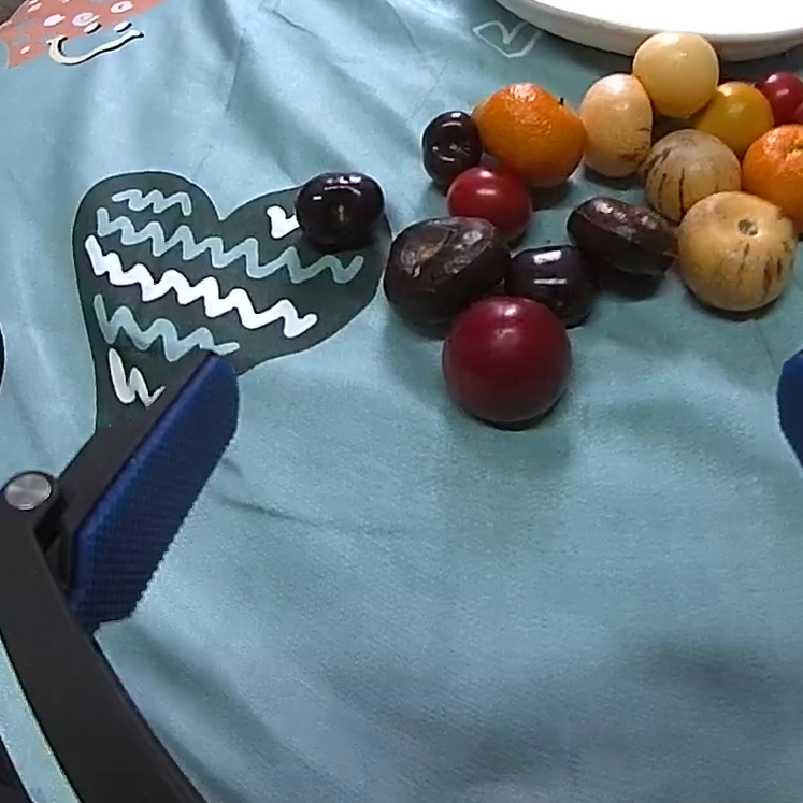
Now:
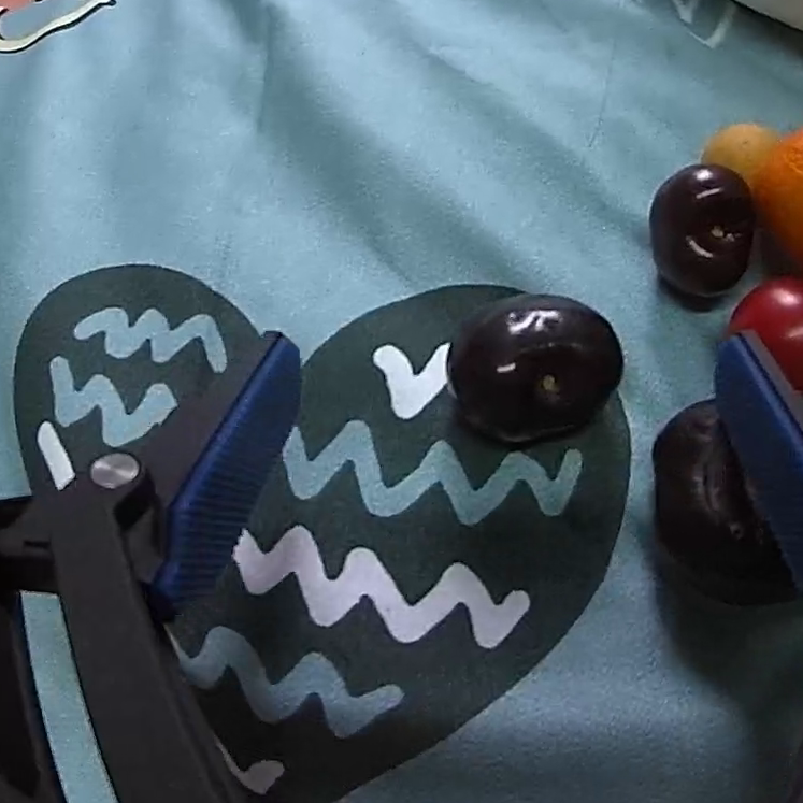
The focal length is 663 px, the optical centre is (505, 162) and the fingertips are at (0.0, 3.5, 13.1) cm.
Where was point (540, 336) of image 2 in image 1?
[337, 184]
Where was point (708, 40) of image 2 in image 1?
[512, 54]
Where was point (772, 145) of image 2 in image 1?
[491, 98]
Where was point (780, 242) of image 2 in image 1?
[488, 151]
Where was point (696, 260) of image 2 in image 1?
[442, 163]
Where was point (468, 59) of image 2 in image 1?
[355, 69]
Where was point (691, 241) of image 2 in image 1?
[438, 152]
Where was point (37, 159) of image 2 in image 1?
[93, 121]
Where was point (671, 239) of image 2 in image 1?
[429, 152]
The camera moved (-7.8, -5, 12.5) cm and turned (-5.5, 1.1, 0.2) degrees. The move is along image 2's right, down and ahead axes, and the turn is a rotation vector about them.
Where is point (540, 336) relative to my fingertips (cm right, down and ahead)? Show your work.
Same point in image 1: (337, 184)
Lens distortion: small
Corrected for the turn = (337, 184) rotated by (5.5, -1.1, -0.2) degrees = (323, 121)
Shift in x = 323 - 540 = -217 px
Pixels from centre = 323 - 505 = -182 px
Depth = (focal length * move right - pixels from centre * move ahead) / shift = (663 * (-7.8) - (-182) * 12.5) / (-217) = (-5171.4 - (-2275)) / (-217) = -2896.4 / (-217) = 13.3 cm
Right of the camera = (x - centre x) * depth / focal length = (540 - 505) * 13.3 / 663 = 0.7 cm
Down from the camera = (y - centre y) * depth / focal length = (336 - 162) * 13.3 / 663 = 3.5 cm
From the fingertips = (right, down, depth) - fingertips = (0.7, 3.5, 13.3) - (0.0, 3.5, 13.1) = (0.7, 0.0, 0.2) cm
Would the fingertips close on that exact spot? yes
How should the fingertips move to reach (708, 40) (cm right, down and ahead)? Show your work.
Same point in image 1: (512, 54)
Lens distortion: small
Corrected for the turn = (512, 54) rotated by (5.5, -1.1, -0.2) degrees = (499, -13)
Shift in x = 499 - 708 = -209 px
Pixels from centre = 499 - 505 = -6 px
Depth = (focal length * move right - pixels from centre * move ahead) / shift = (663 * (-7.8) - (-6) * 12.5) / (-209) = (-5171.4 - (-75)) / (-209) = -5096.4 / (-209) = 24.4 cm
Right of the camera ~ 7.8 cm
Down from the camera ~ -4.7 cm
From the fingertips = (right, down, depth) - fingertips = (7.8, -4.7, 24.4) - (0.0, 3.5, 13.1) = (7.8, -8.2, 11.3) cm
Would the fingertips close on that exact spot? no
